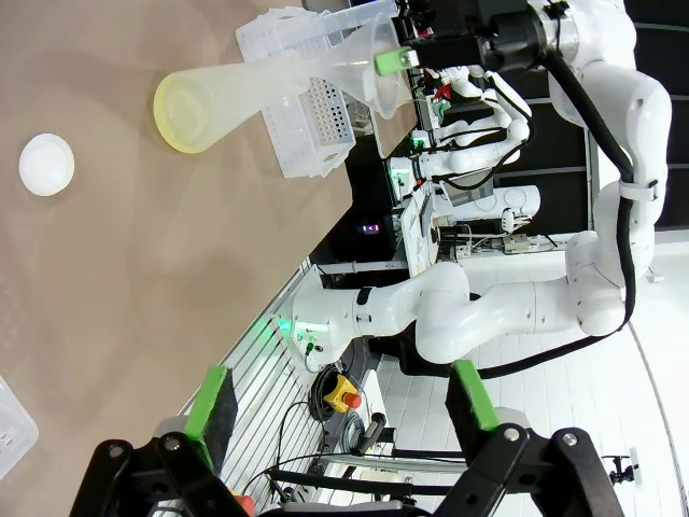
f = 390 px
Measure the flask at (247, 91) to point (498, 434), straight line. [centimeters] 37.1 centimeters
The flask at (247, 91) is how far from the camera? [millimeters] 359 millimeters
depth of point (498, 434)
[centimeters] 10.4 centimeters
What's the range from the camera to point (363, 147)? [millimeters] 2076 millimeters
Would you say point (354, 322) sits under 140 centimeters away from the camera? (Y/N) Y
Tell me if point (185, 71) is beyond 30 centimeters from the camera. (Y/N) Y
